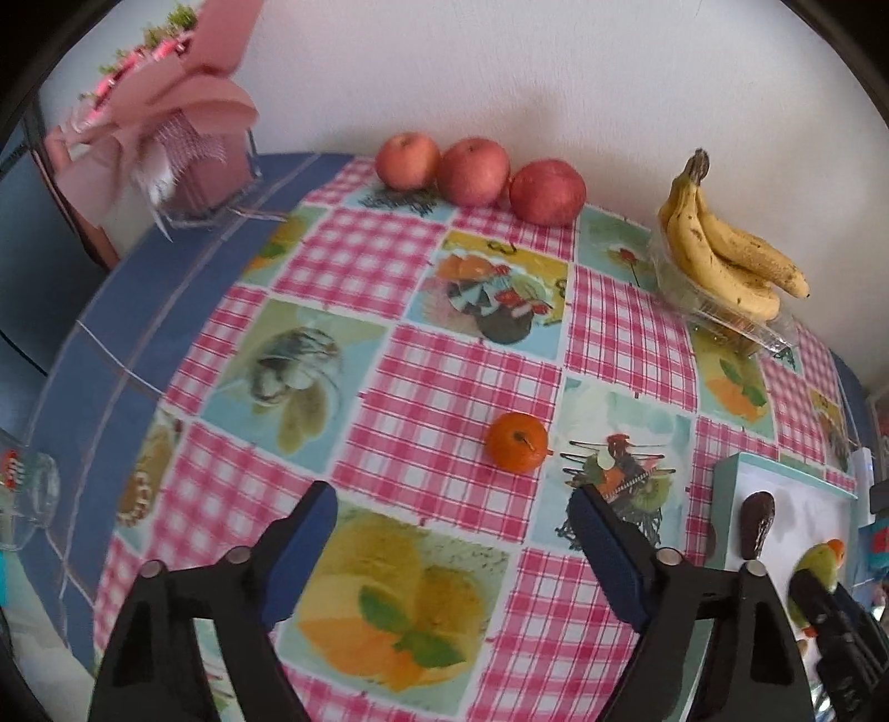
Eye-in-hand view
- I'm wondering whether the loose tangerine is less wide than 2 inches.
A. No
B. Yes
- B. Yes
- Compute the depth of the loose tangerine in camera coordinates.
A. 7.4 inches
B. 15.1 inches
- A. 7.4 inches
